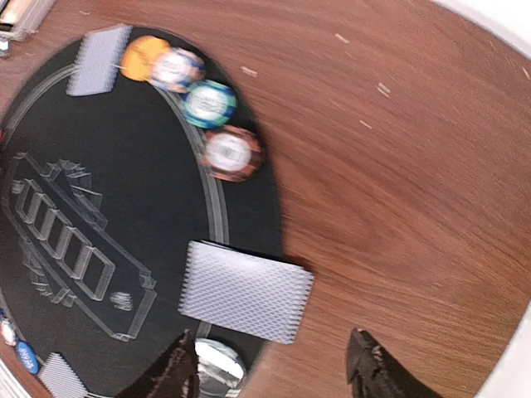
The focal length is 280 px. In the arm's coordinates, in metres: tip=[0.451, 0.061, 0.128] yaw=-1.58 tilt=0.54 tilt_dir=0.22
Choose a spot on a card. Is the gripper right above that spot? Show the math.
Card: pixel (247, 290)
Where the gripper would land: (294, 287)
Offset right in the image ≈ -0.037 m
Offset up in the image ≈ -0.003 m
Image right, in the arm's axes = (cos(yaw), sin(yaw)) = (cos(-1.58), sin(-1.58)) = (-0.009, -1.000)
Image up, in the arm's axes = (-sin(yaw), cos(yaw)) = (1.000, -0.009)
Move = offset right × image right + offset up × image up = -0.037 × (-0.009, -1.000) + (-0.003) × (1.000, -0.009) = (-0.003, 0.037) m
New position = tip + move = (0.451, 0.061) + (-0.003, 0.037) = (0.448, 0.098) m
Length of the move = √((-0.003)² + 0.037²) = 0.037 m
Lined up (within 0.02 m)? 0.037 ≥ 0.02, so no
